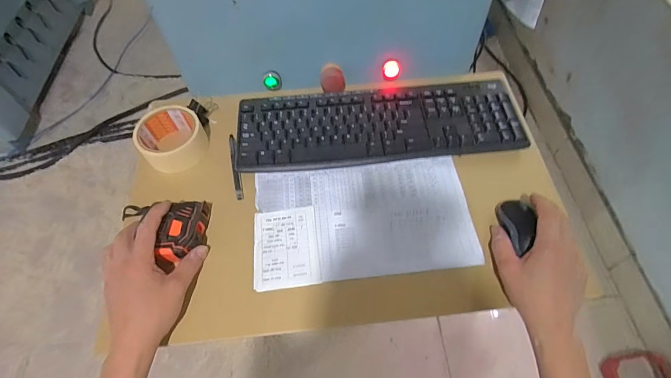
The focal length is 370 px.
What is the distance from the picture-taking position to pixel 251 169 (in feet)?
1.75

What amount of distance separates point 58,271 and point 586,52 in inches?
95.28

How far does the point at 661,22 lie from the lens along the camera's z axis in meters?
1.14

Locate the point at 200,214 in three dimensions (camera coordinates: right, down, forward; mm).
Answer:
(-174, 32, 472)

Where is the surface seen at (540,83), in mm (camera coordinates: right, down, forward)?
(1008, -521, 1803)

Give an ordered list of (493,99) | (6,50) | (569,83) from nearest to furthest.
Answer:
(493,99) < (569,83) < (6,50)

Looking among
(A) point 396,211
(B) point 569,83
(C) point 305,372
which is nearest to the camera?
(A) point 396,211

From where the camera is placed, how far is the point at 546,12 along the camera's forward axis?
169.1cm

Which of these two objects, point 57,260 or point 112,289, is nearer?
point 112,289

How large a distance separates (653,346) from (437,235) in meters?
1.39

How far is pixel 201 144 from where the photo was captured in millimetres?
548

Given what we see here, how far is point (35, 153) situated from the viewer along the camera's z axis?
1.89 metres

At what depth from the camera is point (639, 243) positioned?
1336 mm

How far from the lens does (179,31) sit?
53.2 cm

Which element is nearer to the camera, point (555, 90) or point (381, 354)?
point (381, 354)

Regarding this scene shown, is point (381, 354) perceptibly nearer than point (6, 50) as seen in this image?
Yes

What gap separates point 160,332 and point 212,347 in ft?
3.56

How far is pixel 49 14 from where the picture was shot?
212.2 cm

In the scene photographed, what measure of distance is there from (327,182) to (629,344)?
153.7 centimetres

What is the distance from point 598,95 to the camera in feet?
4.75

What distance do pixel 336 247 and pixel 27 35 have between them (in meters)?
2.39

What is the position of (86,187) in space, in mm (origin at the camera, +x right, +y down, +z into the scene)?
(-1209, -7, 1782)

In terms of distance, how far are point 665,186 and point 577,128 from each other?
1.480 ft
